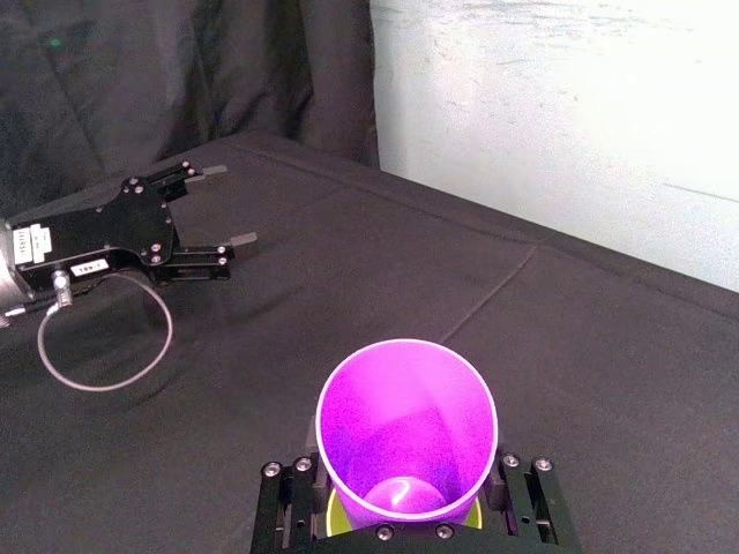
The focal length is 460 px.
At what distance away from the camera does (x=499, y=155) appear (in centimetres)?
79.9

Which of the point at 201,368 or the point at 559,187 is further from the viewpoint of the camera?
the point at 559,187

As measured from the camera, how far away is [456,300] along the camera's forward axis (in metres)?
0.408

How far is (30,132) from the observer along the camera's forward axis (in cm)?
62.3

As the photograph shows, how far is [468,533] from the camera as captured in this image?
12.2cm

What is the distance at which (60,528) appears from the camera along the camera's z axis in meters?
0.280

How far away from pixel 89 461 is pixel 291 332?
17.1 centimetres

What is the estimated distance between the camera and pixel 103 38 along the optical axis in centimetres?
62.4

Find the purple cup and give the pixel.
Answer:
(405, 421)

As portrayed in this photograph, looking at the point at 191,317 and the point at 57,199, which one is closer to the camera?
the point at 191,317

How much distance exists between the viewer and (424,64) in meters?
0.818

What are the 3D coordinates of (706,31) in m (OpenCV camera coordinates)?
(0.377, -0.287, 0.513)

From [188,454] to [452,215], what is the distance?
0.360 metres

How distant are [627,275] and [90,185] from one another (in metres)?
0.746

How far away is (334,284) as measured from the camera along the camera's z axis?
0.442m

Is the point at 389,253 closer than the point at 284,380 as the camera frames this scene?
No

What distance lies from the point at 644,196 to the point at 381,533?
686 mm

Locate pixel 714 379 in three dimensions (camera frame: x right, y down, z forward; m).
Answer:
(0.240, 0.067, 0.318)
